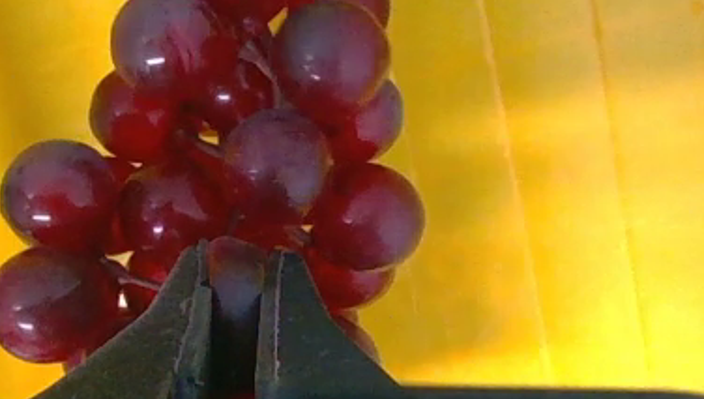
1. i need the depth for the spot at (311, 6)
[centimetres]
Approximately 14.5 centimetres.
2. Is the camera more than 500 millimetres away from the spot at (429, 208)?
No.
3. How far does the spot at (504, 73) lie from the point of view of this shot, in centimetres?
Approximately 21.3 centimetres.
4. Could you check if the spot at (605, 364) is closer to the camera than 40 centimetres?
Yes.
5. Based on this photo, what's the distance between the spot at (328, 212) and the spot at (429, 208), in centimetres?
Approximately 8.3 centimetres.
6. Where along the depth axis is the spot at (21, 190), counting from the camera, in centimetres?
Approximately 13.8 centimetres.
